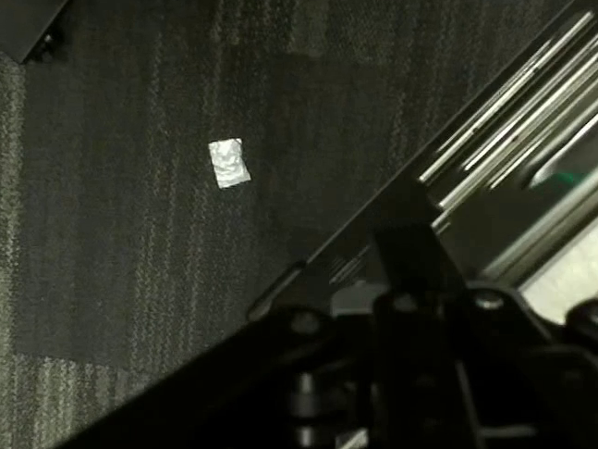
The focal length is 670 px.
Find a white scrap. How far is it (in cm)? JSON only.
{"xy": [229, 165], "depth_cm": 99.0}
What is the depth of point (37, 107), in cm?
99.2
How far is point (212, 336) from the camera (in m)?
1.057
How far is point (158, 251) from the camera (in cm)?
103.0
